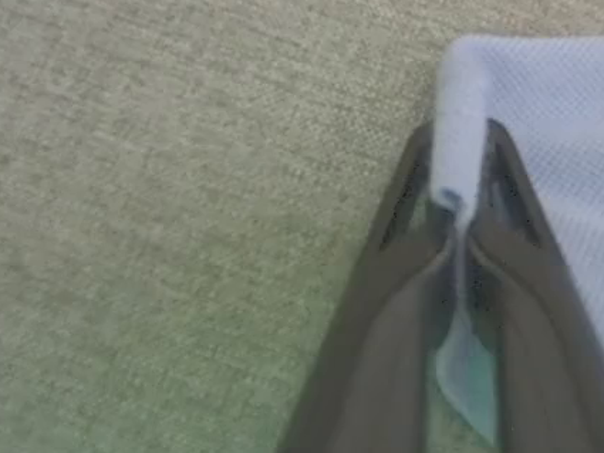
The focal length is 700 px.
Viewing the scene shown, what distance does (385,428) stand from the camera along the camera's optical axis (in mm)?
67

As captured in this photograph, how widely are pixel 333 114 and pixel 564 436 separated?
0.061 meters

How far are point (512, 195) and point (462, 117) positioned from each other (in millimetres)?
14

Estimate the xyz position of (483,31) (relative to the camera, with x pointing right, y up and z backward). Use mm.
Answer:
(29, 31, -107)

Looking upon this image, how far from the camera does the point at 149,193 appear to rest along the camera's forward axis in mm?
109

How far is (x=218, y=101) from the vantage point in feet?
0.359

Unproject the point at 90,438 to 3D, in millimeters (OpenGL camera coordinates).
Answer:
(-28, -28, -107)

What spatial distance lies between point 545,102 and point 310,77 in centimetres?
3.7

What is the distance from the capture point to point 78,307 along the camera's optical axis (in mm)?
109

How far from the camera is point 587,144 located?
0.103m

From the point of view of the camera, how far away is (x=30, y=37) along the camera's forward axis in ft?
0.372

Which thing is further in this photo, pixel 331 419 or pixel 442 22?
pixel 442 22

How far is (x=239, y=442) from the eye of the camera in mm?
105

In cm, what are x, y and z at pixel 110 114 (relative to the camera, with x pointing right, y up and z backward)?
(-2.9, 1.7, -11.1)

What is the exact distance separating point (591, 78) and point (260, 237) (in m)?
0.057

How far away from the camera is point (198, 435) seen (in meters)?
0.106

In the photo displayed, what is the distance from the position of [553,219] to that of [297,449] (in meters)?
0.058

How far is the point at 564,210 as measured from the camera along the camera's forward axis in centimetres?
10.3

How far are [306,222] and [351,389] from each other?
0.042 meters

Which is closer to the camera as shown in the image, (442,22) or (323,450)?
(323,450)
